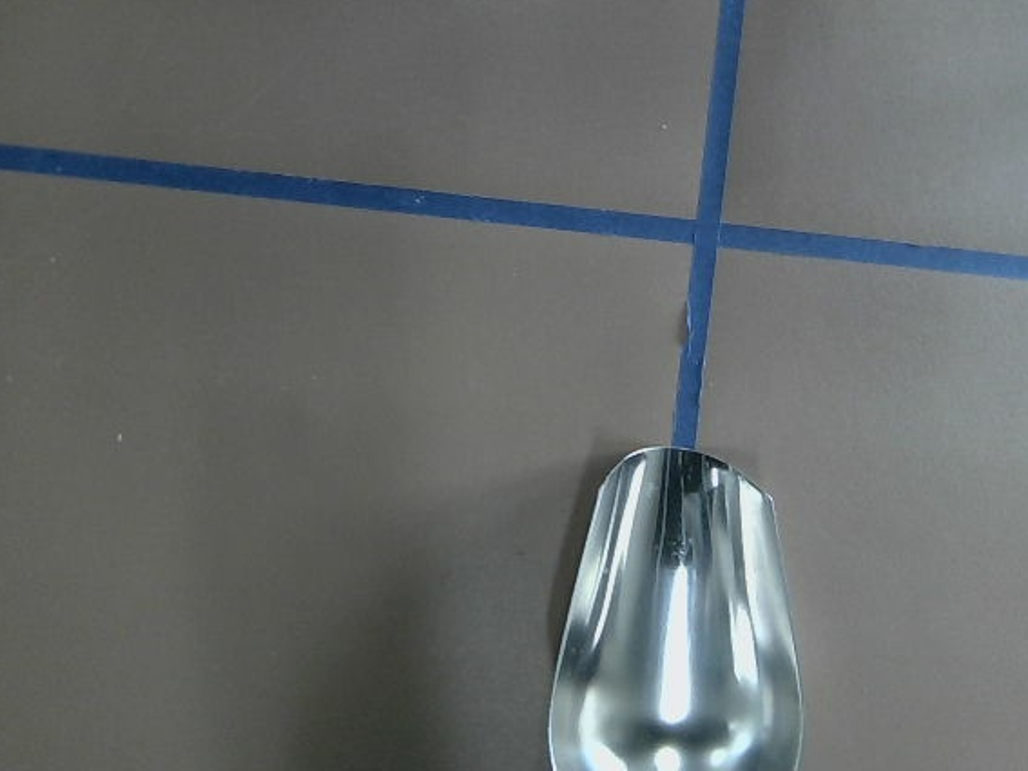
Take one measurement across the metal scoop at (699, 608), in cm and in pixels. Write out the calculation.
Real size ≈ 8.7 cm
Opposite edges: (570, 608), (787, 608)
Size in pixels = 787 − 570 = 217 px
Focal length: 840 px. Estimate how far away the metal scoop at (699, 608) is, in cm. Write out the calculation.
Depth = focal length × real size / size in pixels = 840 × 8.7 / 217 = 33.7 cm
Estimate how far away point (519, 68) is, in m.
0.339
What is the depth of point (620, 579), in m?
0.330
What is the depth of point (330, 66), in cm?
33.4
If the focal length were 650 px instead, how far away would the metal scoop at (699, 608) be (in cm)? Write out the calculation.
Depth = focal length × real size / size in pixels = 650 × 8.7 / 217 = 26.1 cm
